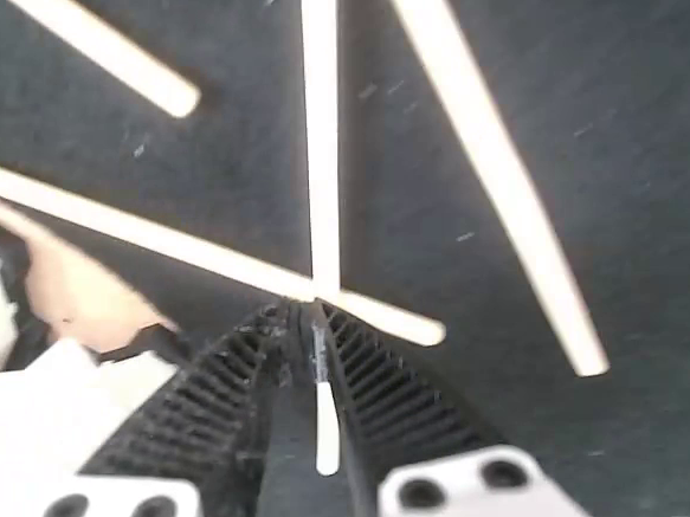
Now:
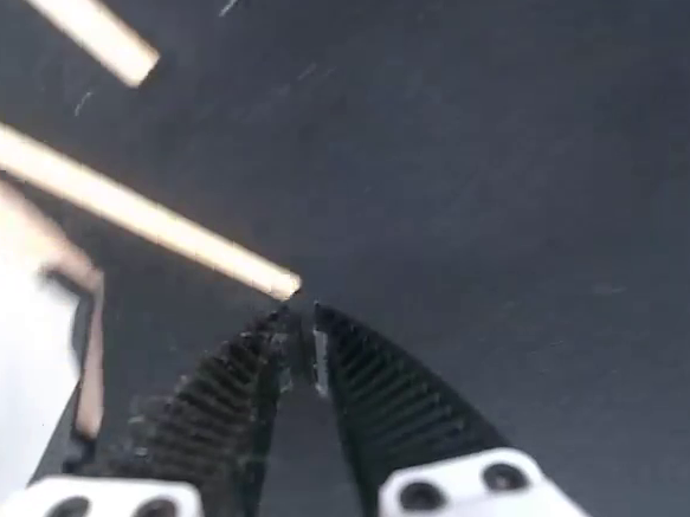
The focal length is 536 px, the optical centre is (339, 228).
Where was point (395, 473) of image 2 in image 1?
on the gripper
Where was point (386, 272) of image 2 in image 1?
[541, 345]
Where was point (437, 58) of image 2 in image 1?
[584, 59]
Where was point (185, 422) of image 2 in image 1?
on the gripper
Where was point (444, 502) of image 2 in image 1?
on the gripper
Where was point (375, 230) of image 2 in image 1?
[518, 293]
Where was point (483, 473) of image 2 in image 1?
on the gripper
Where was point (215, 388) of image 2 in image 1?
on the gripper
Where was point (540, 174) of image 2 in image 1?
out of view
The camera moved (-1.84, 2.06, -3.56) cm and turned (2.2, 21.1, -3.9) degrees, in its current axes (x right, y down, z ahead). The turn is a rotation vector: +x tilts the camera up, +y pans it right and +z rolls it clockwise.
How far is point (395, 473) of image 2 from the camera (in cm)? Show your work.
In image 1: it moves with the camera, so can't triangulate
Estimated depth ≈ 7.8 cm
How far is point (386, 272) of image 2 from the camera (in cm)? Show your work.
In image 1: (541, 345)
Lens distortion: small
Without the rotation = (541, 345) rotated by (-2.2, -21.1, 3.9) degrees = (327, 365)
Disparity in y = 365 - 272 = 93 px
Pixels from centre = 365 - 228 = 137 px
Depth = (focal length × move down - pixels from centre × move ahead) / disparity = (536 × 2.06 - 137 × (-3.56)) / 93 = (1104.16 - (-487.72)) / 93 = 1591.88 / 93 = 17.1 cm
